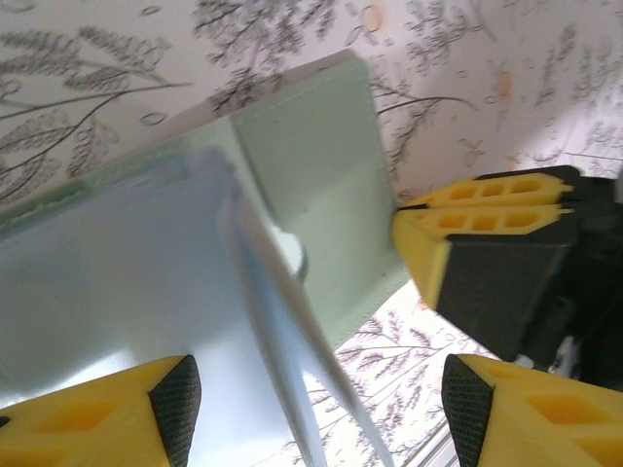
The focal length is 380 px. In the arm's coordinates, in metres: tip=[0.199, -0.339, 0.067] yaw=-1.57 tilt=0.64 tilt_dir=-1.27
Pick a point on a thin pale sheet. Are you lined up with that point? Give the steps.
Thin pale sheet: at (282, 321)
Going straight down, the gripper lands at: (240, 303)
Offset right in the image ≈ 0.016 m
Offset up in the image ≈ -0.012 m
Image right, in the arm's axes = (cos(yaw), sin(yaw)) = (cos(-1.57), sin(-1.57)) = (0.001, -1.000)
Image up, in the arm's axes = (-sin(yaw), cos(yaw)) = (1.000, 0.001)
Move = offset right * image right + offset up * image up = 0.016 * (0.001, -1.000) + (-0.012) * (1.000, 0.001) = (-0.012, -0.016) m
Target = tip + move = (0.199, -0.339) + (-0.012, -0.016) = (0.187, -0.355) m
Distance to move = sqrt((-0.012)^2 + (-0.016)^2) = 0.02000 m
Lined up (within 0.02 m)? 0.02000 >= 0.02, so no
